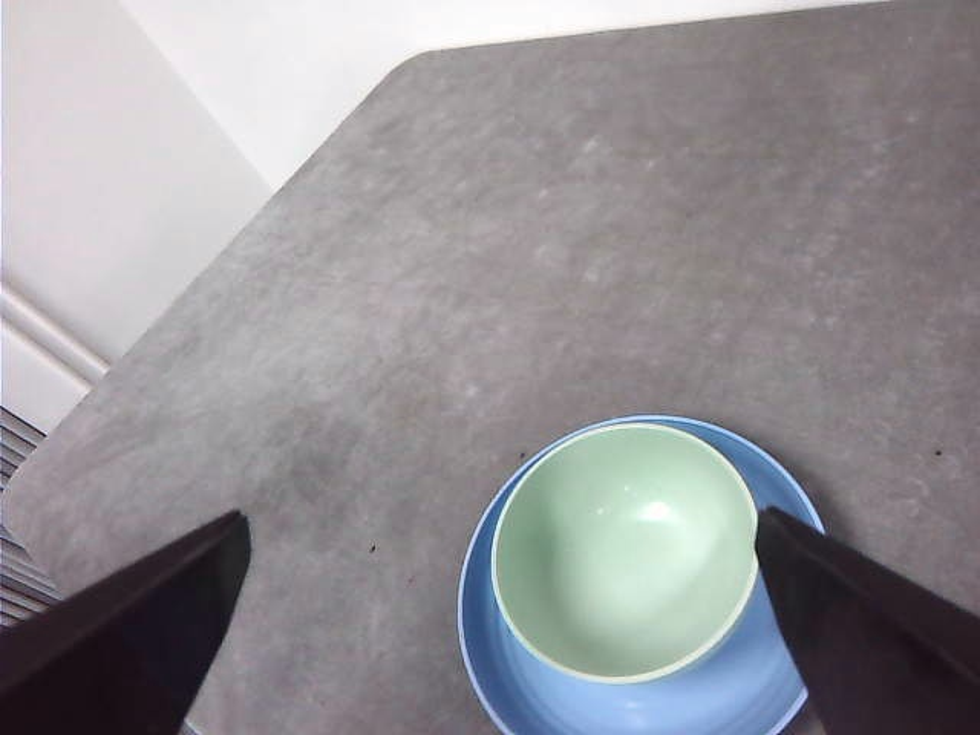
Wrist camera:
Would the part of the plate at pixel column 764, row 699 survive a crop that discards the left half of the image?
yes

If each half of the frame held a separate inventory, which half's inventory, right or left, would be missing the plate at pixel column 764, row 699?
left

